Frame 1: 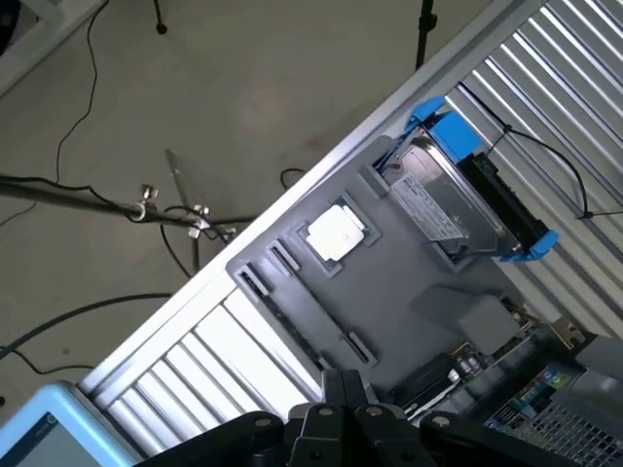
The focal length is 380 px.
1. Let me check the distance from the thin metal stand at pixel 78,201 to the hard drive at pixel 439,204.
The distance is about 14.0 inches.
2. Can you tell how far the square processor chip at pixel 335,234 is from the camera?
Looks like 14.1 inches.
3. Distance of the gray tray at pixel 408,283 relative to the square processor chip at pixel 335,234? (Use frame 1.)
It comes to 3.4 inches.
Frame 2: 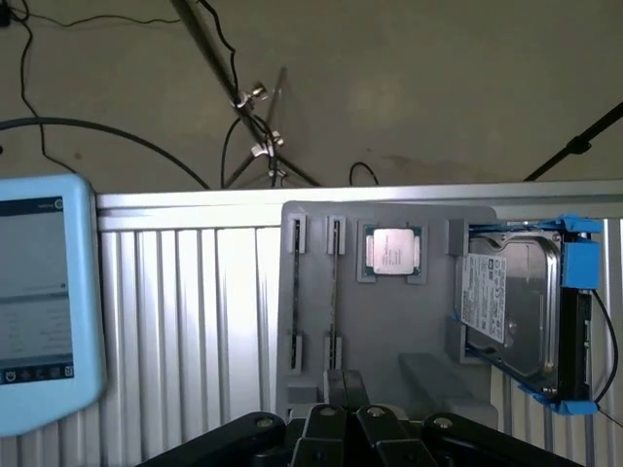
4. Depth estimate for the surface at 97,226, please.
Maybe 14.6 inches.
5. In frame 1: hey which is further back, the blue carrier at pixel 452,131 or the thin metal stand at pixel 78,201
The thin metal stand sits farther back.
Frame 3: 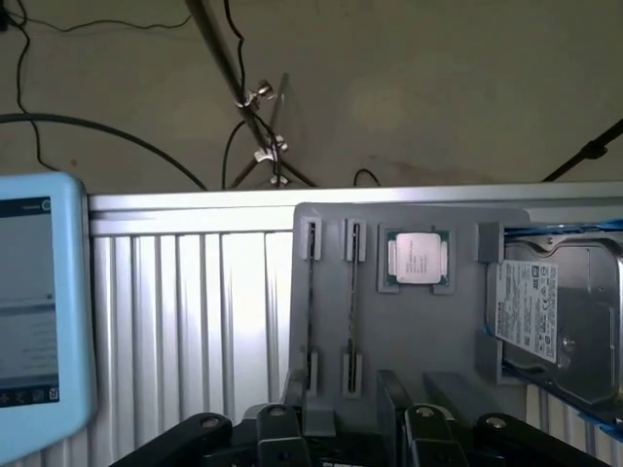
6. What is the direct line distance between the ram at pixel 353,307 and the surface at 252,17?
I'd say 47.2 inches.
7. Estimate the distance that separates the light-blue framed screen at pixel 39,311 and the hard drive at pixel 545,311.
roughly 14.7 inches
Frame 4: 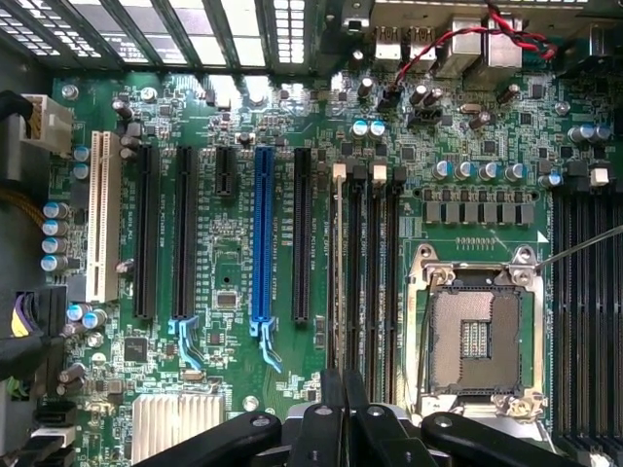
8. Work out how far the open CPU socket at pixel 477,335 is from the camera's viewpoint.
It's 8.2 inches away.
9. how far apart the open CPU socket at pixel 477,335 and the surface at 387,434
~5.5 inches
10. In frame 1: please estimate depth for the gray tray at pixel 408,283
Around 14.5 inches.
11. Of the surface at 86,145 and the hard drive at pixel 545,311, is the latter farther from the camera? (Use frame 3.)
no
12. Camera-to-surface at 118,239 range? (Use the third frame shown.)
Looks like 13.3 inches.
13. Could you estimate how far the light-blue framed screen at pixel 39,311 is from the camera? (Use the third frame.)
Close to 11.9 inches.
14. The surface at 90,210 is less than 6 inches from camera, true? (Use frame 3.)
no
